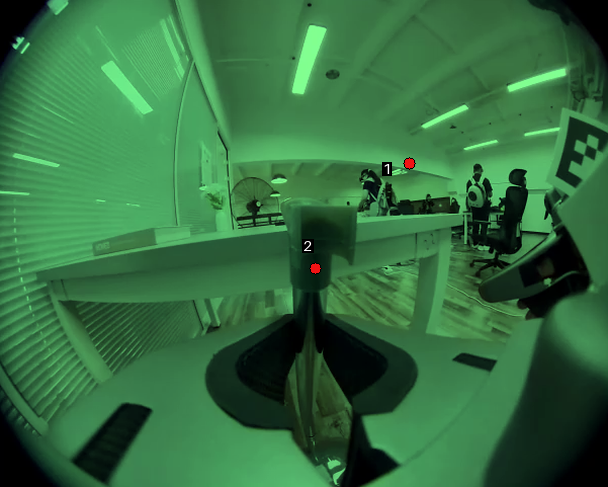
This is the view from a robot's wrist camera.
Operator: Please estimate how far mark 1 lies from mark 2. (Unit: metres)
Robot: 5.20 meters
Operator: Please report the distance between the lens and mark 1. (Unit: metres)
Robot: 3.58 meters
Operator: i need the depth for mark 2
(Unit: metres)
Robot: 0.08 meters
